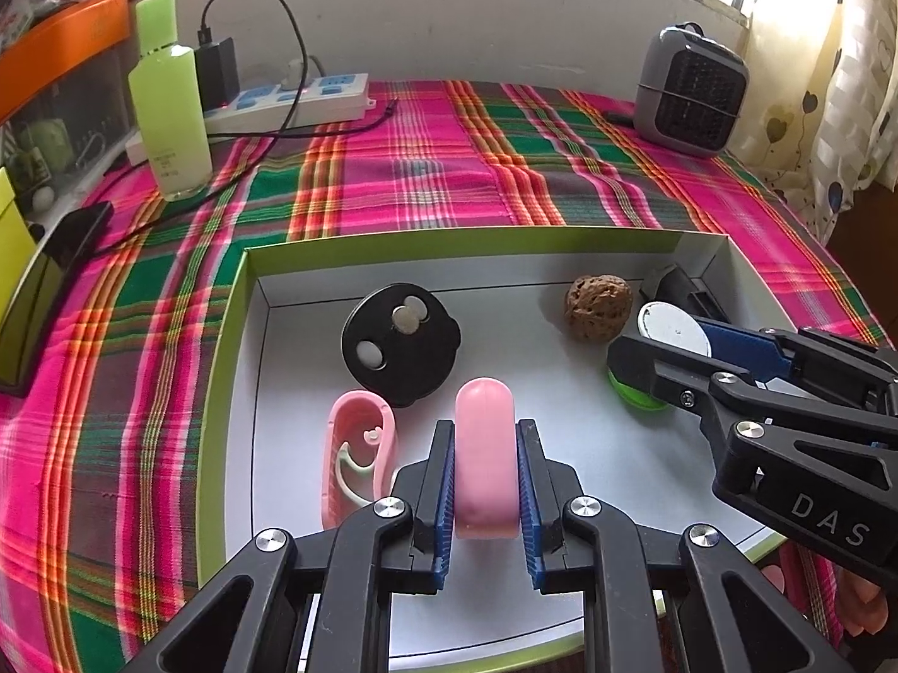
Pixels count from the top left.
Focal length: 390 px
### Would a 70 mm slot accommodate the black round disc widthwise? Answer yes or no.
Yes

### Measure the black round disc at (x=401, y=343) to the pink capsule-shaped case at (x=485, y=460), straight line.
51 mm

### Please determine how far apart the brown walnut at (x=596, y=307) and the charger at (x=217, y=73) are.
365 mm

